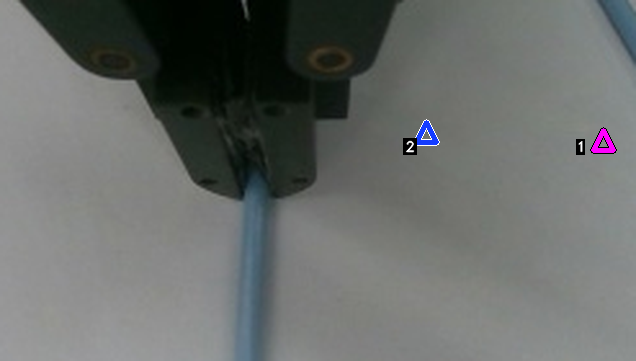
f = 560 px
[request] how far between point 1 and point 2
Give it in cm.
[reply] Approx. 3.5cm
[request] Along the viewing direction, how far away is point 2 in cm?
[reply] Approx. 11.0cm
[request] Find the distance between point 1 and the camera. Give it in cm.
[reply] Approx. 11.1cm
